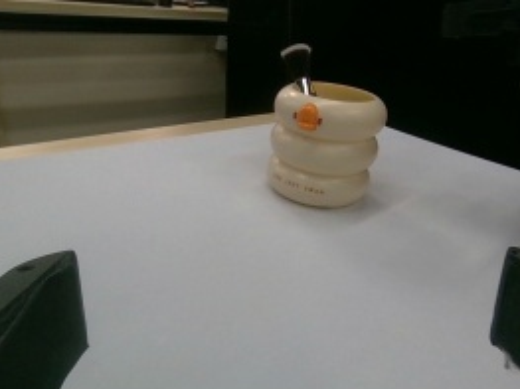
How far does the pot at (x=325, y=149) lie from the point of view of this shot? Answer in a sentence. The estimated depth of the pot at (x=325, y=149) from the camera is 14.6 in.
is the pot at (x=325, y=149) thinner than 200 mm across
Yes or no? Yes.
